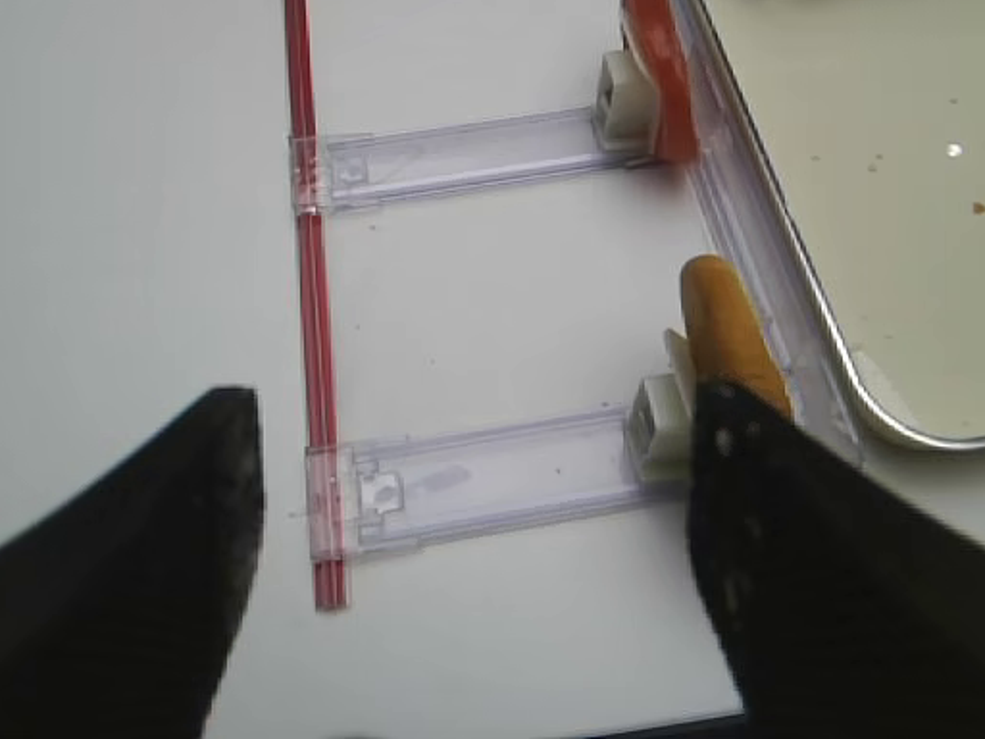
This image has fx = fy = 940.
Query: How long is a straight line from the fingertips to the tomato slice?
Result: 283 millimeters
